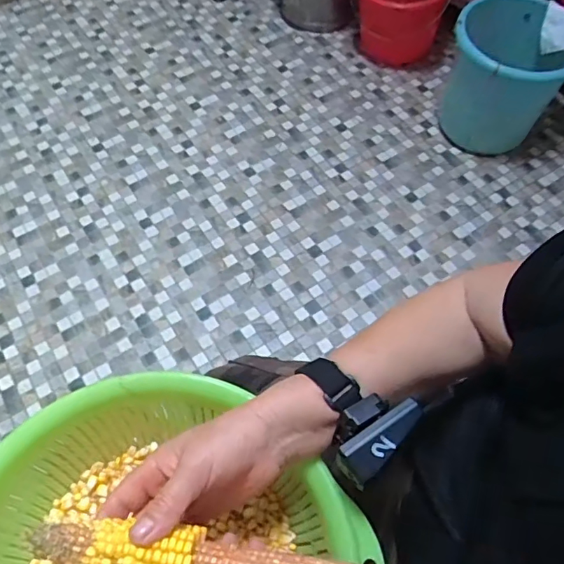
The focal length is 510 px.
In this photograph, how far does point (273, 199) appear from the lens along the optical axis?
4.185 ft

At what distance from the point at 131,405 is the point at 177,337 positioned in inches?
25.31

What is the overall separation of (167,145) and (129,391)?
1.064 meters

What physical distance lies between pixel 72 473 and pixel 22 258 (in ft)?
2.894

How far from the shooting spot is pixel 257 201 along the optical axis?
4.180 feet

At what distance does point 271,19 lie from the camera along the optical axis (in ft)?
5.356

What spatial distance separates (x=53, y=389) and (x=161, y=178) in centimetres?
58.0

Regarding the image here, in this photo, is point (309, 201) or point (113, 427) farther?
point (309, 201)

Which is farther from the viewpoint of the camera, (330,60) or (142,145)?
(330,60)

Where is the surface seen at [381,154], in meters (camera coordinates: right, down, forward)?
(0.261, -0.336, 1.334)

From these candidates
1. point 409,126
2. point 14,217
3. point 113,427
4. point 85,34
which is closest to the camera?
point 113,427

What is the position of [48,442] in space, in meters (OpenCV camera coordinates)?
(-0.198, 0.136, 0.435)

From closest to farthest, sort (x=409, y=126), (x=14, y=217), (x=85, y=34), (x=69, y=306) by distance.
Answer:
1. (x=69, y=306)
2. (x=14, y=217)
3. (x=409, y=126)
4. (x=85, y=34)

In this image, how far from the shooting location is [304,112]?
55.65 inches

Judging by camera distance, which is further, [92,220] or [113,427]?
[92,220]

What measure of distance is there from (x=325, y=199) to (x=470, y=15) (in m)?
0.538

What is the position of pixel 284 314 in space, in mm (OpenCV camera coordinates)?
(6, 71, 1117)

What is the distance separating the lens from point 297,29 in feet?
5.299

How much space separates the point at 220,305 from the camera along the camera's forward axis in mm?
1134

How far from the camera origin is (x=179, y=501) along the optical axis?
33.7 centimetres

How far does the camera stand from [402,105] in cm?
141.5

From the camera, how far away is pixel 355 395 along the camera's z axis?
0.387 meters

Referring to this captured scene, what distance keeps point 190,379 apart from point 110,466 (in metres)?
0.128
